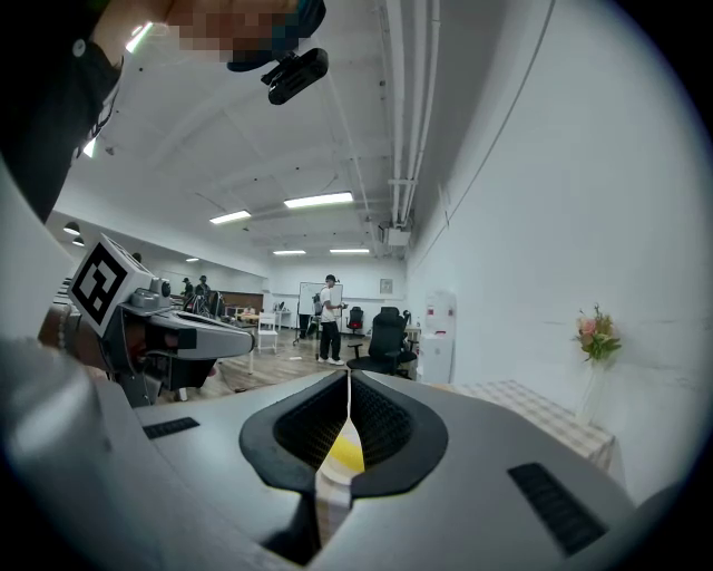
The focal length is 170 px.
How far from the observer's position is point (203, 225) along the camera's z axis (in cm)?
370.6

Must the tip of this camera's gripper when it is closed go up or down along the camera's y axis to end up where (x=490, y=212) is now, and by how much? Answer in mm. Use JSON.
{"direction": "up", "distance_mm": 550}

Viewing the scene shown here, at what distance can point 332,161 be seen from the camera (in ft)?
8.170

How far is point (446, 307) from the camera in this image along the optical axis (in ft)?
5.192

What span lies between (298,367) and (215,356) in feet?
9.769

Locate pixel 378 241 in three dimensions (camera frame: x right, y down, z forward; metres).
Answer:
(0.668, -1.252, 4.627)

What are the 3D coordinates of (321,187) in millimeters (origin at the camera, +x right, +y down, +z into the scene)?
(-683, -2017, 3143)

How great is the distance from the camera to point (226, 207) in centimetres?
355.6

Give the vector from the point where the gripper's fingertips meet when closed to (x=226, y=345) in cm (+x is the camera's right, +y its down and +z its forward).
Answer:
(-11.4, 0.3, 2.6)

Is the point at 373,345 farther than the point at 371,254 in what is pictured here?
No

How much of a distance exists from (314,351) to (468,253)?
11.565 ft

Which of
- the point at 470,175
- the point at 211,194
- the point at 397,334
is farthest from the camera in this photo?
the point at 211,194

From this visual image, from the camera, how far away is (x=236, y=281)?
4696 millimetres

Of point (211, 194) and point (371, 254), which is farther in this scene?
point (371, 254)

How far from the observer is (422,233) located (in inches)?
122.46

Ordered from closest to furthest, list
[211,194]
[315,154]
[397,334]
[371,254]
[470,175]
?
1. [470,175]
2. [397,334]
3. [315,154]
4. [211,194]
5. [371,254]

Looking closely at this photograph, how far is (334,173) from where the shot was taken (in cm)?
275.5

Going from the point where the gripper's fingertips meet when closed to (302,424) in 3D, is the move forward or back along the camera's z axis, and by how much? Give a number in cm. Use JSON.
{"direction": "back", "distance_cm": 4.3}

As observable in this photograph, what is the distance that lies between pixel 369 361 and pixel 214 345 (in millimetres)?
2050

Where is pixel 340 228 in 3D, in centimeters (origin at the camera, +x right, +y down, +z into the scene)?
(-38.7, -156.9, 441.6)

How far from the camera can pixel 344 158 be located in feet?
8.003

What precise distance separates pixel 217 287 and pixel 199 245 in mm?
1507

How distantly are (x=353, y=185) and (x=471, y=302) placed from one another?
2.977 meters

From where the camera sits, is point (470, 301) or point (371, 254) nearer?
point (470, 301)

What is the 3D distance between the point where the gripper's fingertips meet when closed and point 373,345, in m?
2.181

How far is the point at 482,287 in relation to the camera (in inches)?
41.07

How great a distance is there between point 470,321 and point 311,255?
4529 mm
